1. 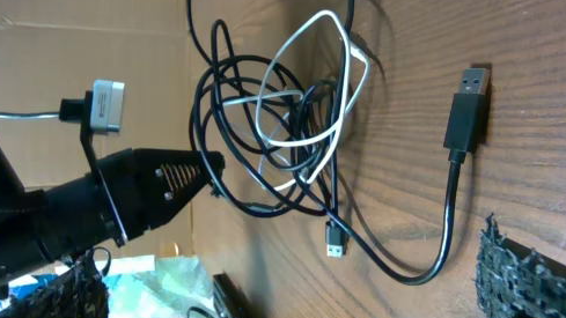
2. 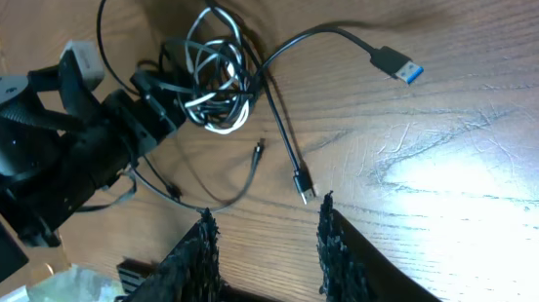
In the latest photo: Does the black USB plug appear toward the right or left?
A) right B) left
A
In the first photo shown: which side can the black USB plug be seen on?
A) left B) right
B
